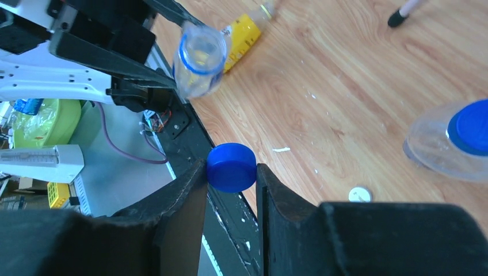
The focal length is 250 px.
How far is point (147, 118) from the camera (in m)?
0.642
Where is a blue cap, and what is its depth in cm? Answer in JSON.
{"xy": [231, 159], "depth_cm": 13.2}
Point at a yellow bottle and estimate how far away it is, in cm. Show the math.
Position in the image: (244, 30)
Endpoints: (232, 22), (254, 42)
Span in the image = sqrt((254 - 232)**2 + (42 - 22)**2) = 30 px
Real span ~ 5.6 cm
Distance from the camera = focal length * real span / span in the image = 250 * 5.6 / 30 = 46.7 cm
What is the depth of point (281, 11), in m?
0.479
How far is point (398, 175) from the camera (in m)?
0.341
